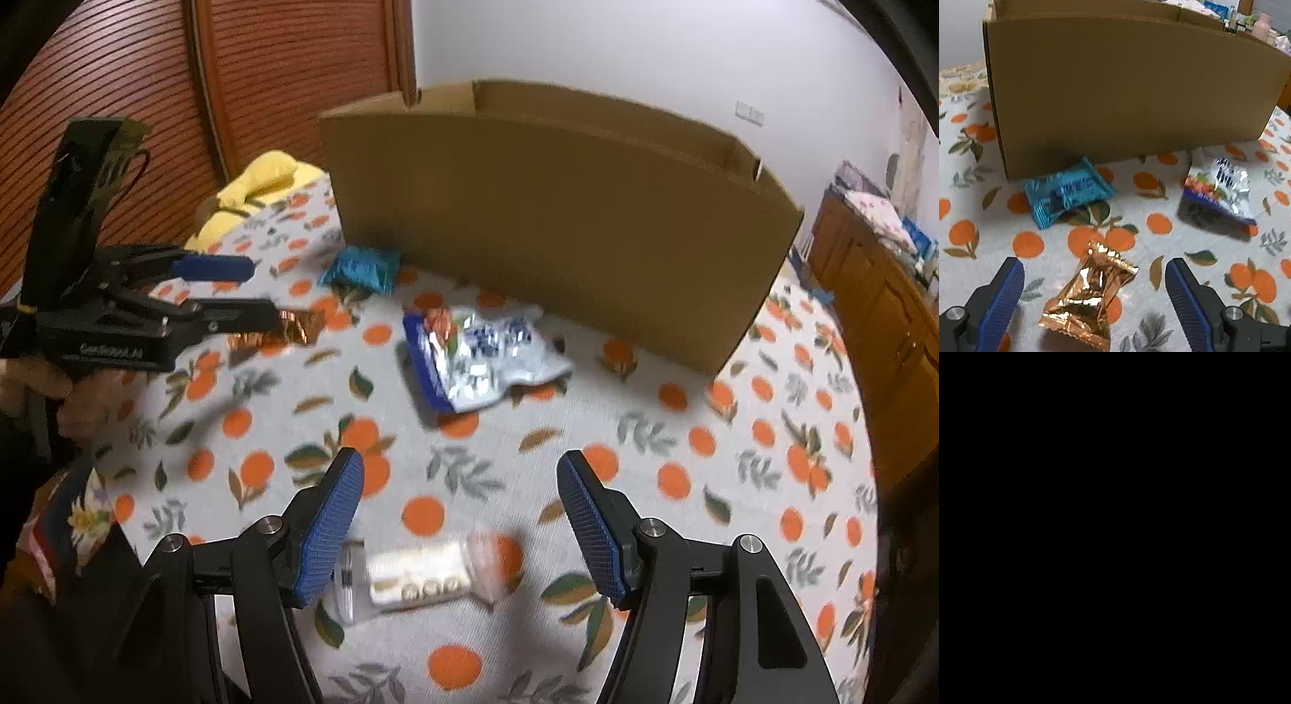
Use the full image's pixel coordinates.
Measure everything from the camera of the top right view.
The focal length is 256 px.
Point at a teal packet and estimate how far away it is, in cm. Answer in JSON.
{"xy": [1067, 192], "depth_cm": 16.9}
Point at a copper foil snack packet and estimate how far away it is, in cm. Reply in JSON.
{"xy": [1088, 300], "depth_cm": 11.9}
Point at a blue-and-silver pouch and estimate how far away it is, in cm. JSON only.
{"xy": [1221, 189], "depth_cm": 18.5}
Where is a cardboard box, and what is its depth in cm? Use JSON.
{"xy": [1131, 86], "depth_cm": 16.3}
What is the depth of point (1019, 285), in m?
0.111
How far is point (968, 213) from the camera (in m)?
0.169
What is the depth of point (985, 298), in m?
0.082
